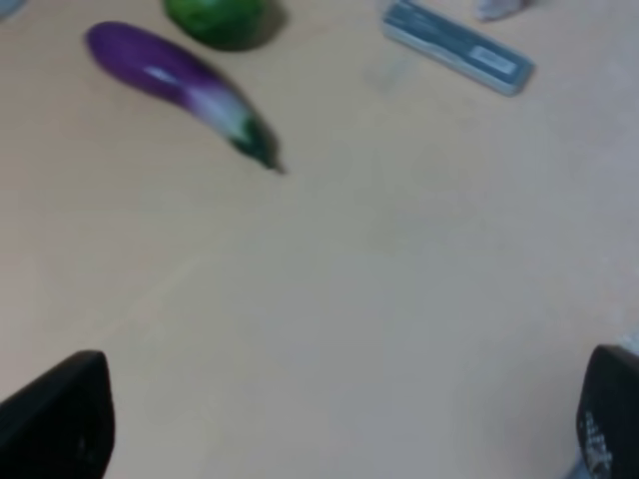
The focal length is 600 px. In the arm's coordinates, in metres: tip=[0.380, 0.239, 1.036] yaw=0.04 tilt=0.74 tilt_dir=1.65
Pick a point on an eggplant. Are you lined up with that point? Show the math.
Eggplant: pixel (181, 84)
Where the gripper would land if lowered vertically: (345, 435)
Error right in the image ≈ -0.122 m
Error up in the image ≈ 0.260 m
Image right, in the arm's axes = (cos(yaw), sin(yaw)) = (cos(0.04), sin(0.04)) = (0.999, 0.040)
Image up, in the arm's axes = (-sin(yaw), cos(yaw)) = (-0.040, 0.999)
Move = error right · image right + error up · image up = -0.122 · (0.999, 0.040) + 0.260 · (-0.040, 0.999) = (-0.132, 0.255) m
Target = tip + move = (0.380, 0.239) + (-0.132, 0.255) = (0.248, 0.494) m
Length of the move = √((-0.132)² + 0.255²) = 0.287 m
Lined up (within 0.02 m)? 0.287 ≥ 0.02, so no
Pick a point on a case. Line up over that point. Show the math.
Case: pixel (458, 48)
Where the gripper would land if lowered vertically: (345, 435)
Error right in the image ≈ 0.096 m
Error up in the image ≈ 0.292 m
Image right, in the arm's axes = (cos(yaw), sin(yaw)) = (cos(0.04), sin(0.04)) = (0.999, 0.040)
Image up, in the arm's axes = (-sin(yaw), cos(yaw)) = (-0.040, 0.999)
Move = error right · image right + error up · image up = 0.096 · (0.999, 0.040) + 0.292 · (-0.040, 0.999) = (0.084, 0.296) m
Target = tip + move = (0.380, 0.239) + (0.084, 0.296) = (0.464, 0.535) m
Length of the move = √(0.084² + 0.296²) = 0.308 m
Lined up already (within 0.02 m)? 0.308 ≥ 0.02, so no
